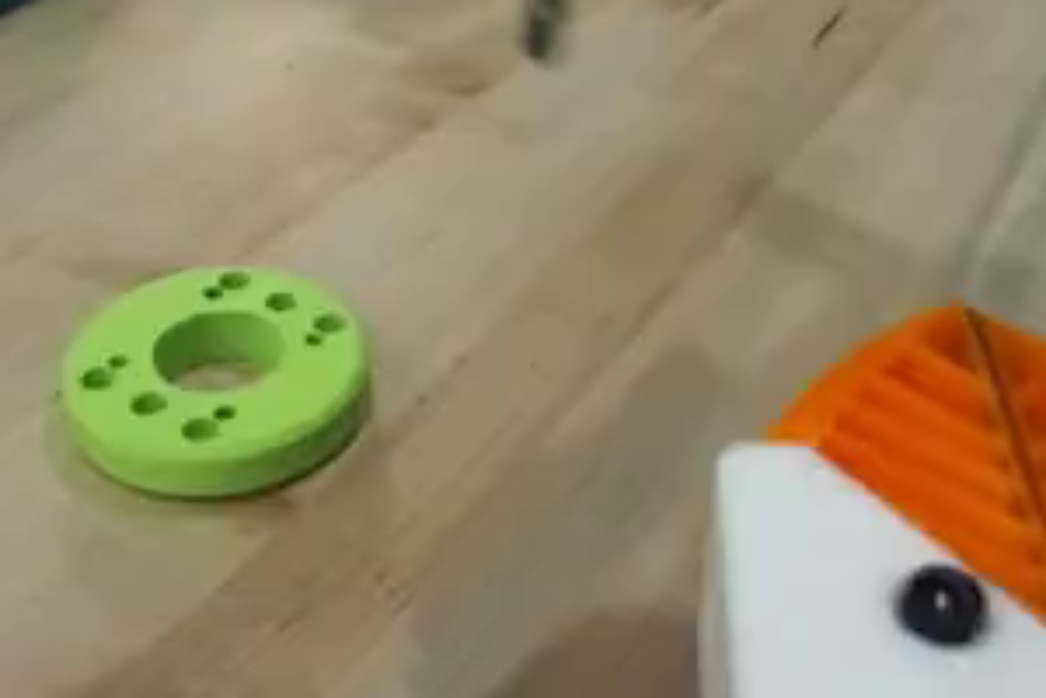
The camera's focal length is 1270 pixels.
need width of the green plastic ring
3 inches
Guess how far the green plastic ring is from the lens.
16 inches
